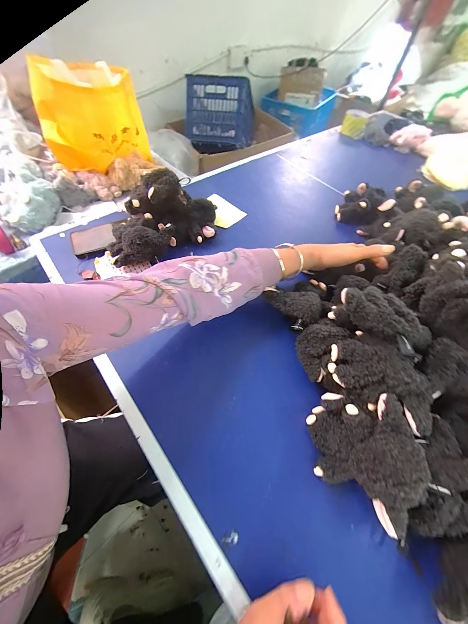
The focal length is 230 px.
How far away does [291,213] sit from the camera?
62.2 cm

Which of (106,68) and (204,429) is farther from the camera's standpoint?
(106,68)

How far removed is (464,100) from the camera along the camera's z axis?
0.822 m

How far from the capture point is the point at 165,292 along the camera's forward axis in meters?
0.287

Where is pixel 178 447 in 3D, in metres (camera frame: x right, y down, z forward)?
(-0.078, 0.188, 0.313)

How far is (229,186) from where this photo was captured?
66.5cm

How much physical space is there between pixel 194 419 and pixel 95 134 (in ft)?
2.183

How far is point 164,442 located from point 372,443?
0.265 m

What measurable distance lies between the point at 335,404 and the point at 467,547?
185 millimetres

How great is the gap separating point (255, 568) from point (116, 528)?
0.634m

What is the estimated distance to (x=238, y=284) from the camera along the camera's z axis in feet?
1.177

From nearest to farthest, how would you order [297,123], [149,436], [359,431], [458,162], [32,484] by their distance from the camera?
1. [32,484]
2. [359,431]
3. [149,436]
4. [458,162]
5. [297,123]

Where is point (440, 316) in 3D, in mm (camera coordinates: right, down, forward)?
(290, 7, 318)

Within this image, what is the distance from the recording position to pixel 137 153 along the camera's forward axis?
62.8cm

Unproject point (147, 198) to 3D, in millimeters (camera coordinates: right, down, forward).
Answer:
(-173, -226, 448)

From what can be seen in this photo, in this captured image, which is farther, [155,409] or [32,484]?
[155,409]

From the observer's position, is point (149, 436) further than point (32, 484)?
Yes

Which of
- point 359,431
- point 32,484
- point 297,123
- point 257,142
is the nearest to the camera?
point 32,484

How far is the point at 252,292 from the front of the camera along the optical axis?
379 mm

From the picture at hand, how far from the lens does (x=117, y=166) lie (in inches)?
22.41

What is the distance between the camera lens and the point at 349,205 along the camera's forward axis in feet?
1.942

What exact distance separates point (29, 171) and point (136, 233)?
34.2 centimetres

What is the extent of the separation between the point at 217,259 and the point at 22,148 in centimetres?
61.8
